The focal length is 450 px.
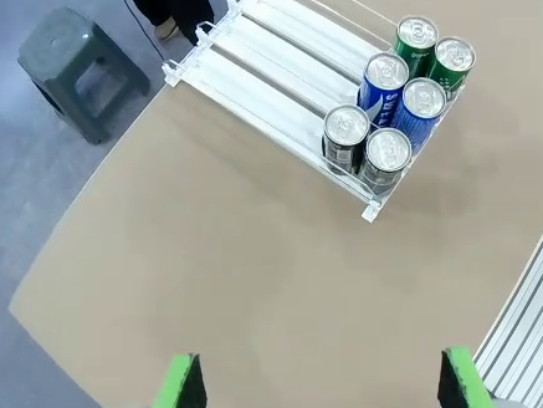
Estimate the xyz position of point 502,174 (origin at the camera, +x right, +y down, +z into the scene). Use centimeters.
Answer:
(33.3, -4.5, 58.9)

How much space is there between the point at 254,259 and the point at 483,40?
50.5 cm

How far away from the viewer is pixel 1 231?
5.202 ft

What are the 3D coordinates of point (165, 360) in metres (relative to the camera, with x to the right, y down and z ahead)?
(-0.147, 0.209, 0.572)

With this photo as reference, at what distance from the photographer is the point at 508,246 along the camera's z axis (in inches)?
22.19

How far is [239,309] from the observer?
1.903ft

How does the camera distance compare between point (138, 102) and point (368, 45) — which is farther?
point (138, 102)

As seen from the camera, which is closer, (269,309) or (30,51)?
(269,309)

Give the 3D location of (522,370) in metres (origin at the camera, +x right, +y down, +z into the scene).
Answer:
(0.419, 0.281, 0.636)

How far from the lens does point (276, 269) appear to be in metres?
0.588

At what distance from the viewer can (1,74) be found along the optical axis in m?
1.794

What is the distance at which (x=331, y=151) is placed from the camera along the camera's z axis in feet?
1.727

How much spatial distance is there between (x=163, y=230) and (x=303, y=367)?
267 millimetres

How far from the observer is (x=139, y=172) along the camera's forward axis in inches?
25.20

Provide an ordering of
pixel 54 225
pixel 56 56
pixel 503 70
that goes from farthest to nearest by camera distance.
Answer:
pixel 54 225
pixel 56 56
pixel 503 70

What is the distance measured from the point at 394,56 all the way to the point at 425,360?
387 millimetres

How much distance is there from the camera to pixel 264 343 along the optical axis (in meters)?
0.566

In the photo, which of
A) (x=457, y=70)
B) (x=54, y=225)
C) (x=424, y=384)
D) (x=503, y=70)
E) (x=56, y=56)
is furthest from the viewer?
(x=54, y=225)

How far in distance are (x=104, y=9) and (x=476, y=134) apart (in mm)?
1803

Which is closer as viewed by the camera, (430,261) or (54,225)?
(430,261)

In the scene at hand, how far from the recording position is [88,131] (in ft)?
5.064

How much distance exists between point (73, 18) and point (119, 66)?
0.249m

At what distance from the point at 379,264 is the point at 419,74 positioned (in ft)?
0.843
